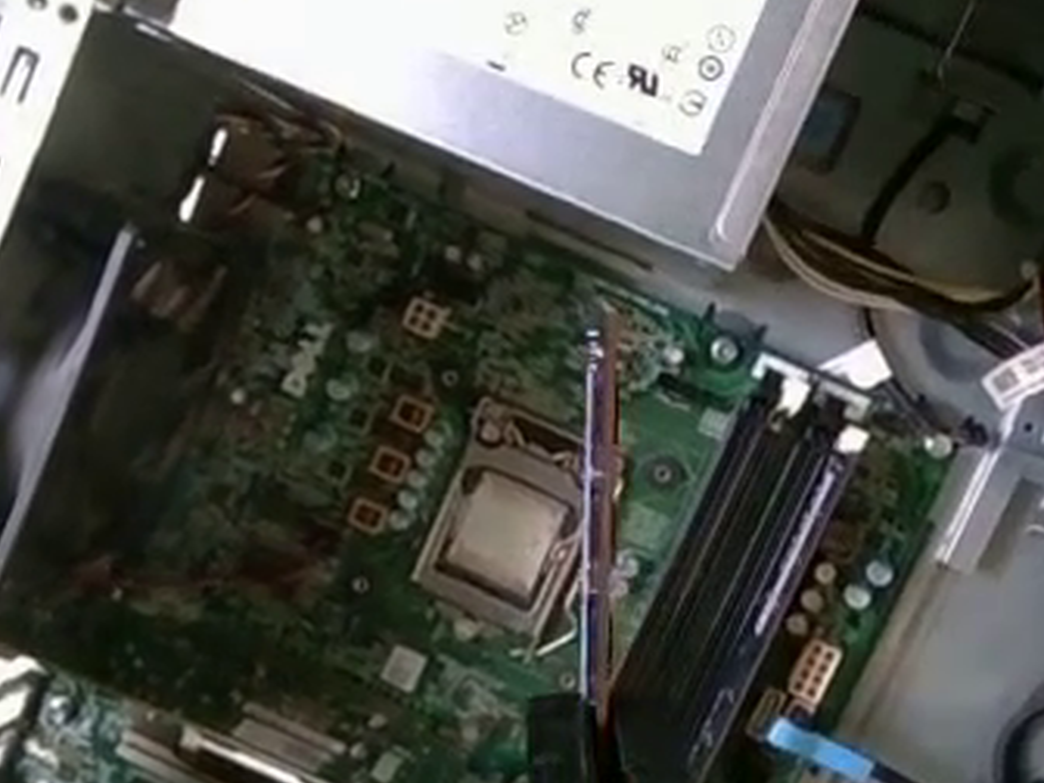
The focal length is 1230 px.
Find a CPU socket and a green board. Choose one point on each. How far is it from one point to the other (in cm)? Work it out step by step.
CPU socket: pixel (498, 551), depth ≈ 39.5 cm
Green board: pixel (361, 635), depth ≈ 40.9 cm
Gap across the image ≈ 5.4 cm
Depth gap = 40.9 - 39.5 = 1.4 cm
Total distance = √(gap across the image² + depth gap²) = √(5.4² + 1.4²) = 5.6 cm
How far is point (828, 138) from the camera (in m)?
0.386
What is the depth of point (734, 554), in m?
0.383
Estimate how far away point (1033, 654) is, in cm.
39.8
